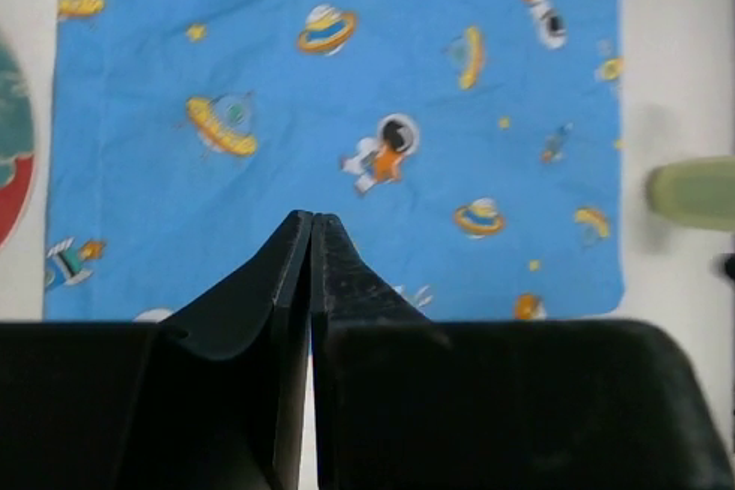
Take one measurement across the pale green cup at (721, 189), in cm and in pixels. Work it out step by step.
True span ≈ 7.7 cm
Endpoints: (721, 156), (721, 231)
Span in the image = 231 - 156 = 75 px
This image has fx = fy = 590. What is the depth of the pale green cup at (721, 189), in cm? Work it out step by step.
Distance = focal length * true span / span in the image = 590 * 7.7 / 75 = 60.6 cm
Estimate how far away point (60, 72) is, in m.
0.35
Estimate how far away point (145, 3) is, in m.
0.38
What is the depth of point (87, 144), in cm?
35.7
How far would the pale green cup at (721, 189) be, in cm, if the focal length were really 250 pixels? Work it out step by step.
Distance = focal length * true span / span in the image = 250 * 7.7 / 75 = 25.7 cm
